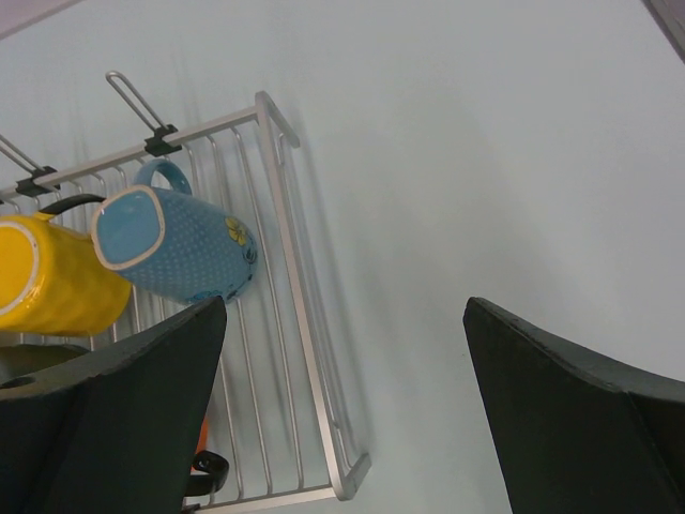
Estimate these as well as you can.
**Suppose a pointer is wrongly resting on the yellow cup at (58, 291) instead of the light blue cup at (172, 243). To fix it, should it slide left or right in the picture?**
Right

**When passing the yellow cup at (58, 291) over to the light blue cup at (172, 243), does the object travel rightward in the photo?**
Yes

